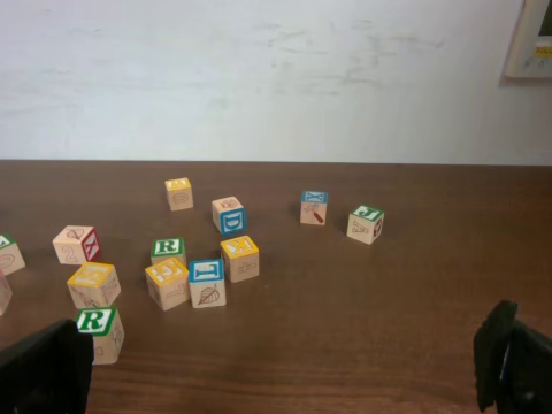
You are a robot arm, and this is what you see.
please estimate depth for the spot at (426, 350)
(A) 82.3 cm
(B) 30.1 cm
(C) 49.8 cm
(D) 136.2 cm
B
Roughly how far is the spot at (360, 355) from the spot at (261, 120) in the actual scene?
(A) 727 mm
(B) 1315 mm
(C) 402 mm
C
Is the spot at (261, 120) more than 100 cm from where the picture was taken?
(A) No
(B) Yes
A
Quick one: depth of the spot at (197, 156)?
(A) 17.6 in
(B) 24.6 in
B
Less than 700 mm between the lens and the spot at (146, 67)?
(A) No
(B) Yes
B
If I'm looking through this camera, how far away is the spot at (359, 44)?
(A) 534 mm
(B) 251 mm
A
